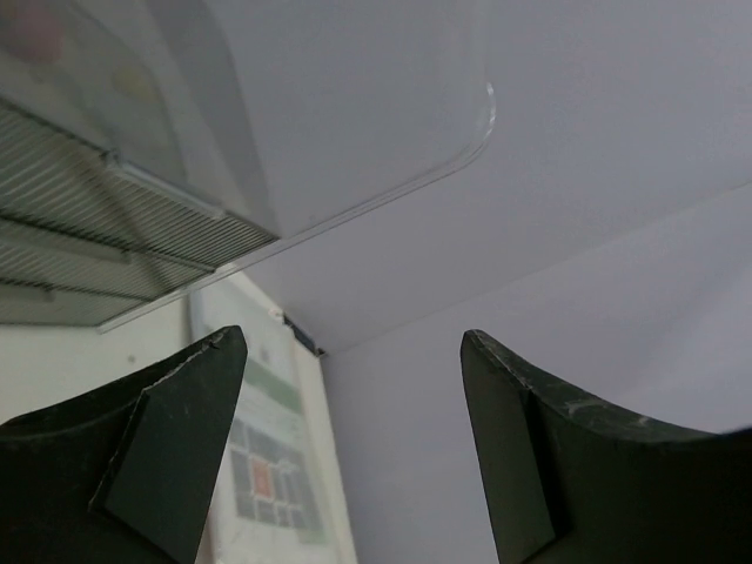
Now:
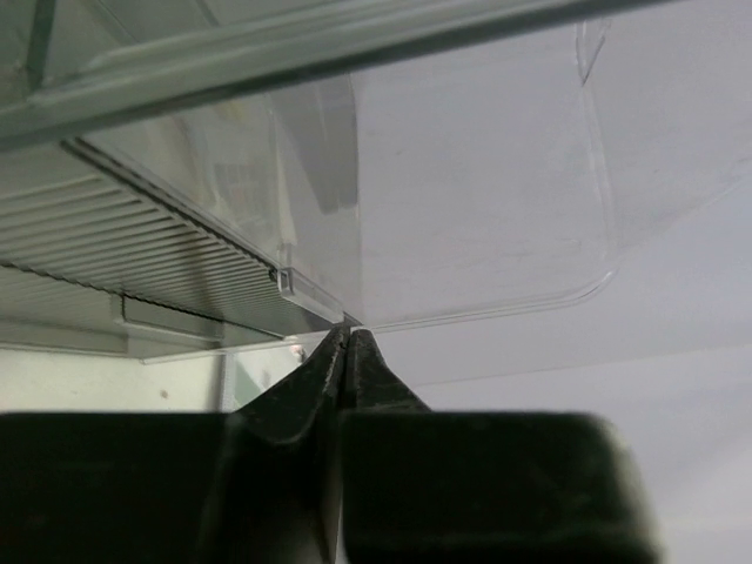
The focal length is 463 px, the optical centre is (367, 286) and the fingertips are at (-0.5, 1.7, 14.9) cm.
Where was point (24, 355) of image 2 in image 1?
out of view
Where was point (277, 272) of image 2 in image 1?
[108, 154]
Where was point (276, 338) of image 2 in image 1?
[208, 271]
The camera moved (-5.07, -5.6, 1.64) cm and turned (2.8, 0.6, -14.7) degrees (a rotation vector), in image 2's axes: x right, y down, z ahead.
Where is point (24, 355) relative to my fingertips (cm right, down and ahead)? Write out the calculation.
In image 1: out of view, so can't triangulate
Depth ≈ 22.9 cm
Right of the camera ≈ -17.2 cm
Down from the camera ≈ 3.5 cm
From the fingertips = (right, down, depth) − fingertips = (-17.2, 3.5, 22.9) − (-0.5, 1.7, 14.9) = (-16.7, 1.8, 8.0) cm
Between the fingers? no
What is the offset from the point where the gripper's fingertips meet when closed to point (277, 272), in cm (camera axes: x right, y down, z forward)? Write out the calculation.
In image 1: (108, 154)
Lens distortion: small
Corrected for the turn = (108, 154) rotated by (-2.8, -0.6, 14.7) degrees = (145, 116)
Shift in y = 116 − 272 = -156 px
Pixels from centre = 116 − 286 = -170 px
Depth = (focal length × move down − pixels from centre × move ahead) / shift = (463 × (-5.6) − (-170) × 1.64) / (-156) = (-2592.8 − (-278.8)) / (-156) = -2314 / (-156) = 14.8 cm
Right of the camera = (x − centre x) × depth / focal length = (277 − 367) × 14.8 / 463 = -2.9 cm
Down from the camera = (y − centre y) × depth / focal length = (272 − 286) × 14.8 / 463 = -0.4 cm
From the fingertips = (right, down, depth) − fingertips = (-2.9, -0.4, 14.8) − (-0.5, 1.7, 14.9) = (-2.4, -2.1, -0.1) cm
Between the fingers? no
